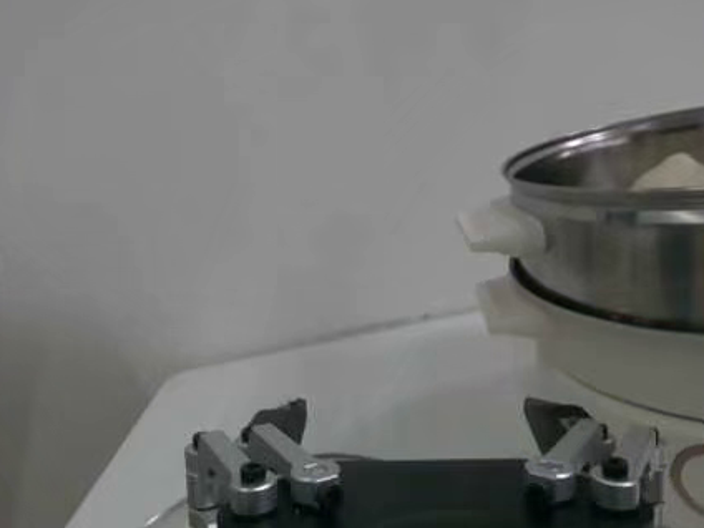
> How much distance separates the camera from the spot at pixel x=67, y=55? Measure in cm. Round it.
around 64 centimeters
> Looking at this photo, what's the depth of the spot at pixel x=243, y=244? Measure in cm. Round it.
around 69 centimeters
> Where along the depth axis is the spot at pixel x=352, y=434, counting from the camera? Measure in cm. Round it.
around 50 centimeters
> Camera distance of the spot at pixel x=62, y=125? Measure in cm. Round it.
around 66 centimeters
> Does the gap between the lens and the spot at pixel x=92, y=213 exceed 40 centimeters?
yes
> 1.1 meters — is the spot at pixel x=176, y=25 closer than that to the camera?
yes
